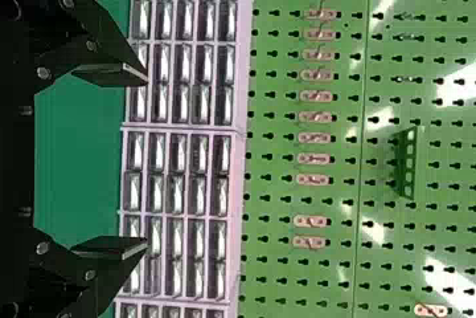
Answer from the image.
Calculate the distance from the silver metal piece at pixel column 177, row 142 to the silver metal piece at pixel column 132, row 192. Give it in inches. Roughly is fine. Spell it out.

Five inches.

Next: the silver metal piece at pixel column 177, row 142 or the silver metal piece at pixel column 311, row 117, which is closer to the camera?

The silver metal piece at pixel column 177, row 142.

